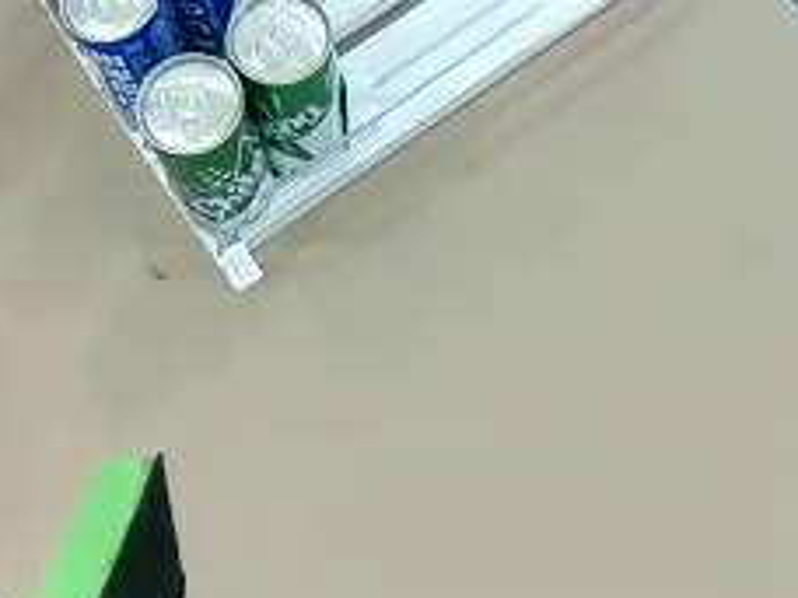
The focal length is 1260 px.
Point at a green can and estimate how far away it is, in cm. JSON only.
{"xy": [278, 33], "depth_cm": 59.9}
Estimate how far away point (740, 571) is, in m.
0.65
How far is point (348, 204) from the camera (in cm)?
71.6
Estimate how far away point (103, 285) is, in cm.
69.4
